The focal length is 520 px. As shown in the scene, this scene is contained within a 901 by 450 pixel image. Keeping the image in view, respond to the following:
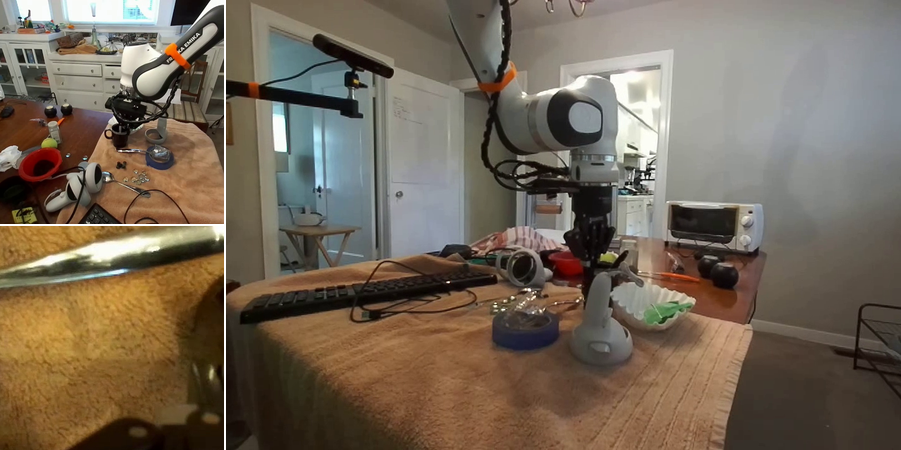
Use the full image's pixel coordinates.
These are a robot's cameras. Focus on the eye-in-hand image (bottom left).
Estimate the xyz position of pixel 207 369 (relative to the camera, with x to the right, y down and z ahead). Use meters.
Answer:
(0.029, 0.010, 0.158)

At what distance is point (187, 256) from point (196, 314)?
2.6 cm

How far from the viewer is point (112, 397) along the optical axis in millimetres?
247

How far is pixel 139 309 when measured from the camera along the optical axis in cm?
23.3

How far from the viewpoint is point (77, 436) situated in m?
0.254

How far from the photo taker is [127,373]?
243mm

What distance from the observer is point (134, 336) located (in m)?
0.237

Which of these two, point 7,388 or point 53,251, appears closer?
point 53,251

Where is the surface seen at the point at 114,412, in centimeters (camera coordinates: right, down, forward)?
(0.1, 3.6, 25.0)

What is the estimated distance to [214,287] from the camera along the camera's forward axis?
0.218m

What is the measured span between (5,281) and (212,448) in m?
0.118

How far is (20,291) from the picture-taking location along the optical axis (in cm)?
23.0

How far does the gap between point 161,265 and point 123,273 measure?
17 mm

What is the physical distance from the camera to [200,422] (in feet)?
0.412

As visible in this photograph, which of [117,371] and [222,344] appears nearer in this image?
[222,344]

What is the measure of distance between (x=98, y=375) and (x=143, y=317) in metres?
0.035

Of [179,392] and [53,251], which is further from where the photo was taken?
[179,392]

